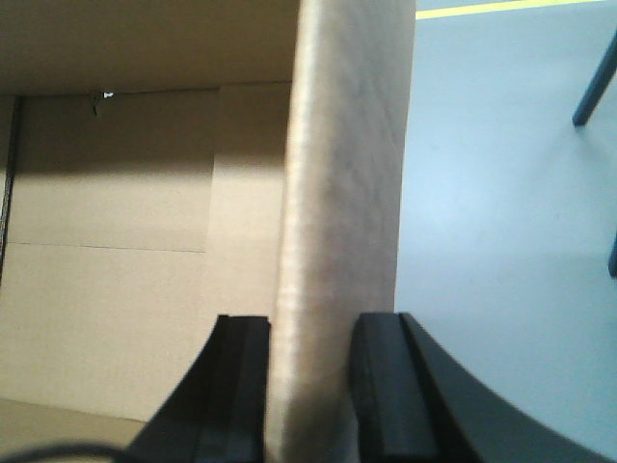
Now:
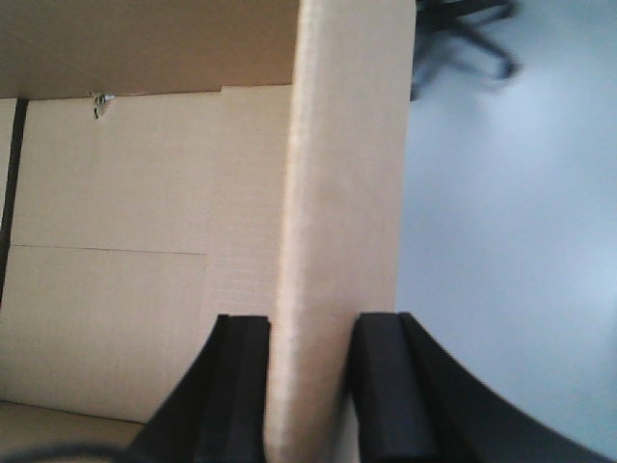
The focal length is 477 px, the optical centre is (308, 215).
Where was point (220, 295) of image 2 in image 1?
[224, 294]
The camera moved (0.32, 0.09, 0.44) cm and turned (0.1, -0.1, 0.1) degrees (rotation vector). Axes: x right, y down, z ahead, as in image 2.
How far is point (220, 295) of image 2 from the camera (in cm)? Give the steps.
Same point in image 1: (224, 294)
Lens distortion: small
With the camera's turn undone = (224, 294) rotated by (-0.1, 0.1, -0.1) degrees = (225, 295)
Parallax in x = 225 - 220 = 5 px, too small to triangulate
Depth ≈ 33.3 cm
